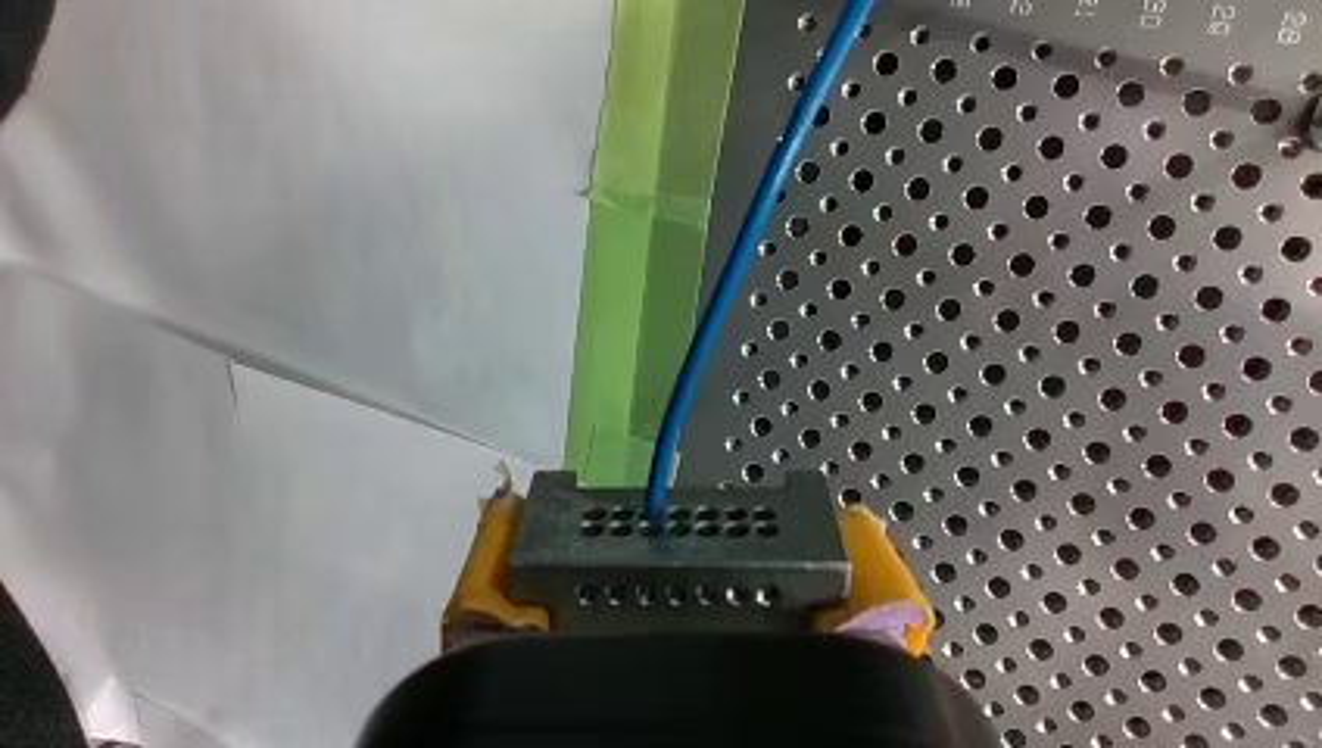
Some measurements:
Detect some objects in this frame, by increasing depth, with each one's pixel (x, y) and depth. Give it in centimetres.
1. perforated metal plate: [1036, 291]; 33.1 cm
2. green tape: [671, 63]; 35.6 cm
3. white paper sheet: [378, 201]; 41.7 cm
4. white paper sheet: [257, 559]; 50.4 cm

